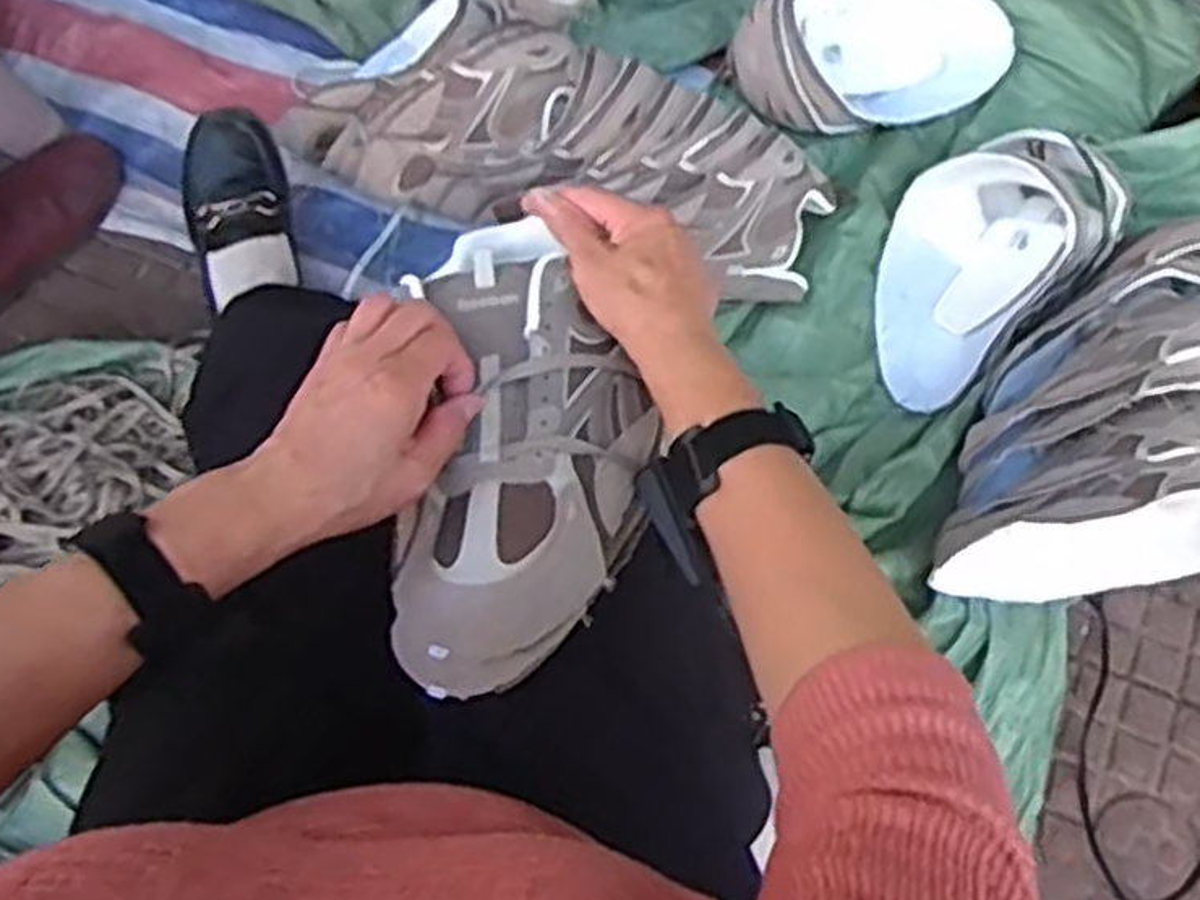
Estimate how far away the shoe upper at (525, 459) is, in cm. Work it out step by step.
Edge pixels: (522, 218), (500, 693)
Physical span ≈ 24.5 cm
Span in the image = sqrt((522 - 500)^2 + (693 - 218)^2) = 476 px
Focal length ≈ 1120 px
Depth = focal length * physical span / span in the image = 1120 * 24.5 / 476 = 57.6 cm
